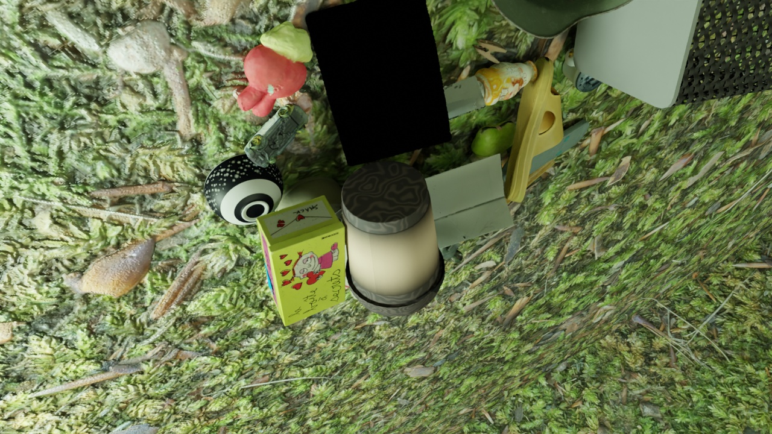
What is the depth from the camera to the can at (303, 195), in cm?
95.3
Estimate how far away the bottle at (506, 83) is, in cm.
93.4
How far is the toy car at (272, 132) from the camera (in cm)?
81.0
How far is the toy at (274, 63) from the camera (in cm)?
72.6
